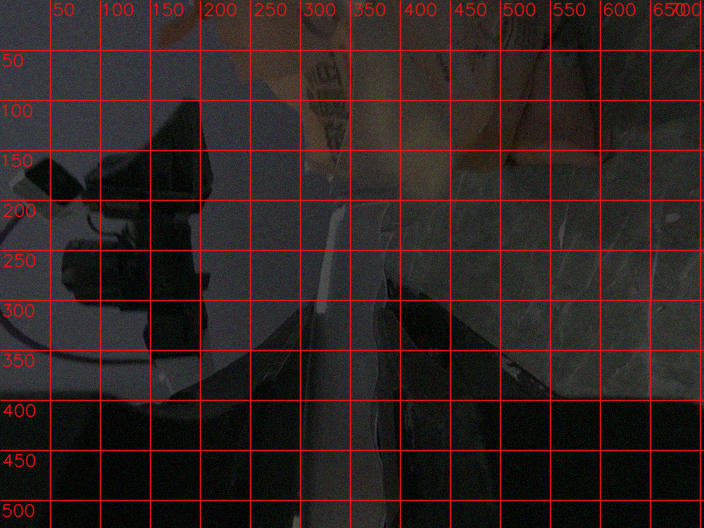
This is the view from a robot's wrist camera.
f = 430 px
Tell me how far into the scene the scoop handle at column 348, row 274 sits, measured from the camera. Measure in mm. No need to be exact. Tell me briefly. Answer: Maybe 145mm.
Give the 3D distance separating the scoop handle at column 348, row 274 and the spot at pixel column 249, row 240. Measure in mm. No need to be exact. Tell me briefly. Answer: Just about 695mm.
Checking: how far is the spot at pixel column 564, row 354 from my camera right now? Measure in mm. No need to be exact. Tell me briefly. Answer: Somewhere near 306mm.
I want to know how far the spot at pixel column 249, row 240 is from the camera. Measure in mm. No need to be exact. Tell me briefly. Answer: Looks like 808mm.
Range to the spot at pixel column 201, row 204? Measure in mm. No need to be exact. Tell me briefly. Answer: 407mm or so.
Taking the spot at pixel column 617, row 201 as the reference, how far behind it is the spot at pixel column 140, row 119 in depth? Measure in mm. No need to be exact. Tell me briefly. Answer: About 465mm.
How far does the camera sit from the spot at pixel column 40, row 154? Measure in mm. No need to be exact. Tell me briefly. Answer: 706mm from the camera.
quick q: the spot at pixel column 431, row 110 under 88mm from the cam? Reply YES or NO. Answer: NO
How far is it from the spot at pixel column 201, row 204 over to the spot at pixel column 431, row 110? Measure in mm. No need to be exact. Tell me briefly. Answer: About 300mm apart.
